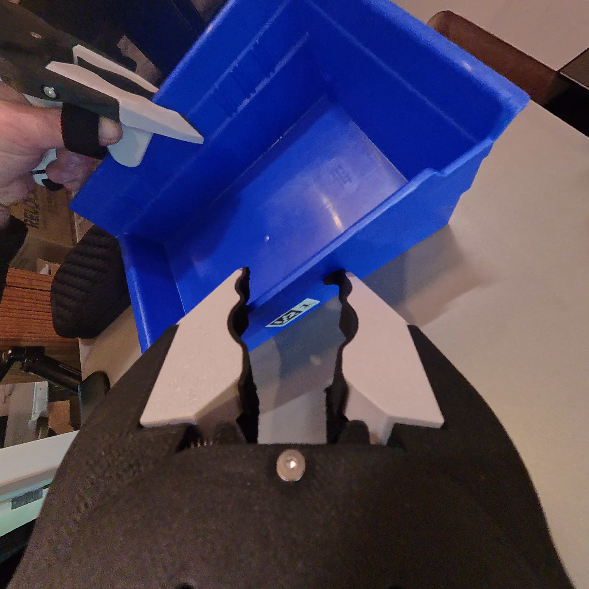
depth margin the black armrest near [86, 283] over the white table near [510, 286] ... 176 mm
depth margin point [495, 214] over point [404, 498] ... 124 mm
